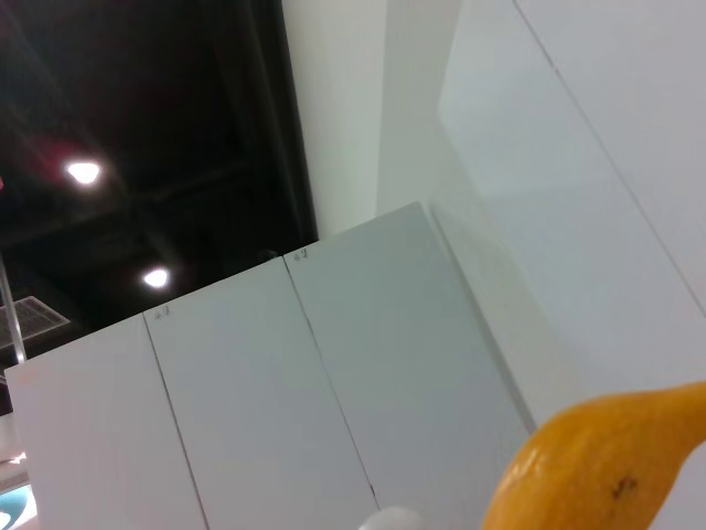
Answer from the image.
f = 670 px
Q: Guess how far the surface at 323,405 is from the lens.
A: 140.7 cm
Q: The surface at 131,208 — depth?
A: 481.8 cm
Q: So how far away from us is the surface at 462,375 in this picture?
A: 140.7 cm
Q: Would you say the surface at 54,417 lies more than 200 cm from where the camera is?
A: no
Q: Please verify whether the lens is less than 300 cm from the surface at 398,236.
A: yes
